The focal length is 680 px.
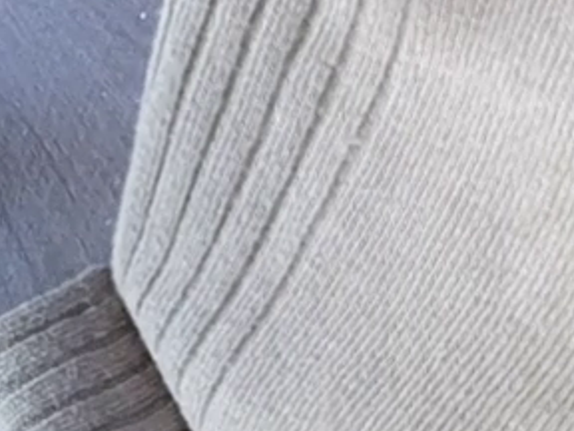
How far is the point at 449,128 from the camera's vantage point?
69 millimetres

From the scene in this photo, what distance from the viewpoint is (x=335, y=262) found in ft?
0.25

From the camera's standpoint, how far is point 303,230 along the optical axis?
78mm

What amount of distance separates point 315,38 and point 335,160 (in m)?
0.01

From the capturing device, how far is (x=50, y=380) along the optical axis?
0.09 meters

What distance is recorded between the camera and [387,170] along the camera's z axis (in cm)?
7.3

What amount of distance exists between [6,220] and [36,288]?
0.076ft

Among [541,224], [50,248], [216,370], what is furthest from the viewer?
[50,248]

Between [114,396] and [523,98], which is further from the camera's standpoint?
[114,396]

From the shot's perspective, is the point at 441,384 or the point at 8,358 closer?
the point at 441,384

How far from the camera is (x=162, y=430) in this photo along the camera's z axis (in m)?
0.09

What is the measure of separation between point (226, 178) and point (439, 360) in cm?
3.5

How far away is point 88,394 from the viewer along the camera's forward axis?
0.09 m

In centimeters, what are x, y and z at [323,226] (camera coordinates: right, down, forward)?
(0.4, 0.1, 7.7)

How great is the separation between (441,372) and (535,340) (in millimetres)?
10

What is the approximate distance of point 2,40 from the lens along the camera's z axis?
0.529 feet

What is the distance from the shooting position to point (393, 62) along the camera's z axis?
2.83 inches

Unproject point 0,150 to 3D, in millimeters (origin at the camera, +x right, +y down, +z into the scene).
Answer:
(-71, -17, 158)

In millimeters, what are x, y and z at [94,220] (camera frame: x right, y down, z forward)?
(-37, 1, 127)

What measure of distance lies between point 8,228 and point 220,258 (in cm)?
9.0

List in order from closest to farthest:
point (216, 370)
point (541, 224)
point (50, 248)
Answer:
point (541, 224), point (216, 370), point (50, 248)

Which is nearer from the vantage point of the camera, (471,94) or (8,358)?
(471,94)

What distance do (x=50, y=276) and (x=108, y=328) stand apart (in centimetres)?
5.1
